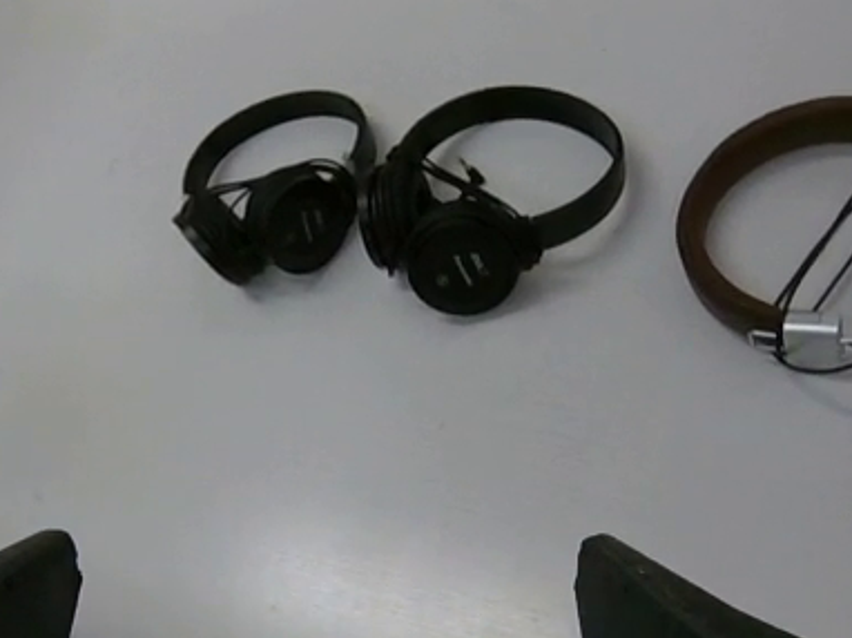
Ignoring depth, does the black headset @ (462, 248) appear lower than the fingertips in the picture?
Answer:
No.
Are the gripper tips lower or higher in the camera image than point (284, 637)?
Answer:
Higher.
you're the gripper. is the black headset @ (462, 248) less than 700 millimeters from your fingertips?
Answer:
Yes.
